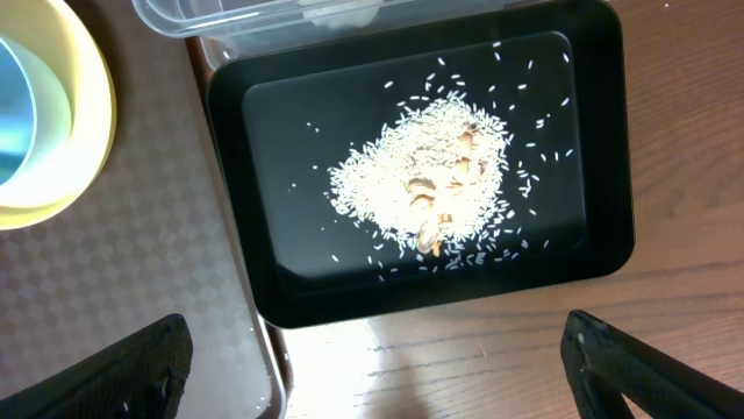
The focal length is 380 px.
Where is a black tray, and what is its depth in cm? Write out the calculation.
Location: (314, 85)
Edge pixels: (232, 200), (626, 130)
Apparent span = sqrt((626 - 232)**2 + (200 - 130)**2) = 400 px
Real span ~ 28.0 cm
Depth = focal length * real span / apparent span = 380 * 28.0 / 400 = 26.6 cm
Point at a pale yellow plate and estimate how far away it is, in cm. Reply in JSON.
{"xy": [40, 22], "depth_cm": 26.5}
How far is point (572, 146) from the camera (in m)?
0.29
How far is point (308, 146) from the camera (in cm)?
28.8
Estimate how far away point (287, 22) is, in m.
0.23
